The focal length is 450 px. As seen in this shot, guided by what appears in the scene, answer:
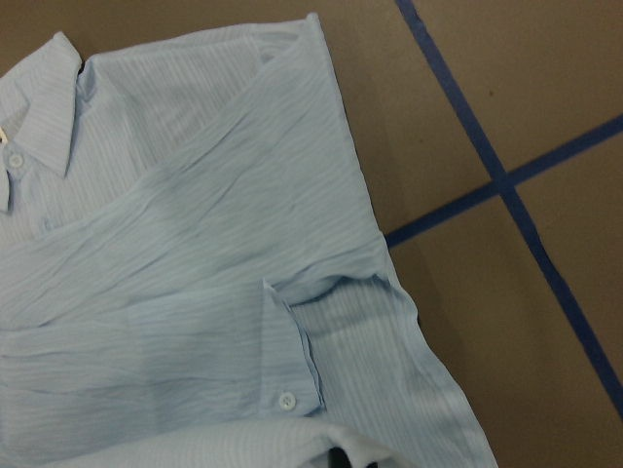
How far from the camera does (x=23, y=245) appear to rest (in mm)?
406

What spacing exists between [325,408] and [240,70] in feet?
0.867

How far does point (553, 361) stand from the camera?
11.28 inches

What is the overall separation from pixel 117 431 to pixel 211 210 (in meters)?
0.199

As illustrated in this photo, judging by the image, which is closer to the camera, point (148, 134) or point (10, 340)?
point (148, 134)

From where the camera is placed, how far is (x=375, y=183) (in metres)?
0.322

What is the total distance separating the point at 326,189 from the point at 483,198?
0.108 meters

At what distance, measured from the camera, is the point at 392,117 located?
32.1cm

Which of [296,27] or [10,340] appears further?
[10,340]

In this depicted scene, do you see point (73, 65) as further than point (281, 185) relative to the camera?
Yes

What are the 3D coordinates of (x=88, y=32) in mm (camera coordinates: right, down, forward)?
(-199, -177, 397)

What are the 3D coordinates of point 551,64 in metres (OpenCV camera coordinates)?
(0.156, -0.109, 0.293)

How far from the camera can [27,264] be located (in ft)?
1.324

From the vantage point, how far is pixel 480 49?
30.6 cm

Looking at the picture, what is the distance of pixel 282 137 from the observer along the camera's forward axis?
0.342 metres

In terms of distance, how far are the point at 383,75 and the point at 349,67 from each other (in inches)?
1.00

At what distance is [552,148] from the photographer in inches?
11.46

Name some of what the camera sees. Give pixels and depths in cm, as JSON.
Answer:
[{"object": "shirt", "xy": [196, 245], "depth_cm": 35.9}]
